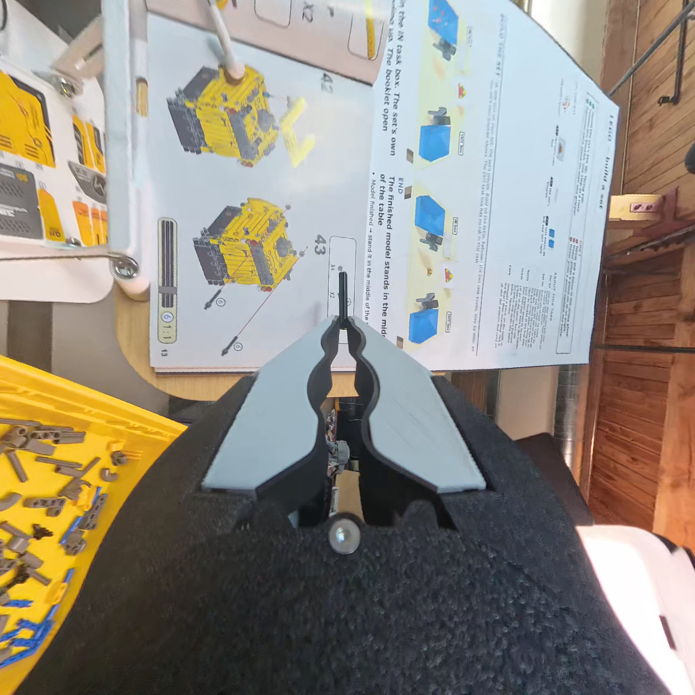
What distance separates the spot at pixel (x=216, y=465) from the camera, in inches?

Roughly 2.7 in.

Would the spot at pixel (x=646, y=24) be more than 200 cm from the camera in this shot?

Yes.

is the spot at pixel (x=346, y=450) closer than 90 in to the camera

Yes.

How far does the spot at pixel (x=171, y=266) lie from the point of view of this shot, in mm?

Roughly 164 mm.

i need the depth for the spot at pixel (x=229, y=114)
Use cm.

Roughly 16.5 cm.

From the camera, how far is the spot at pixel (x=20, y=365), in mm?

Roughly 158 mm.

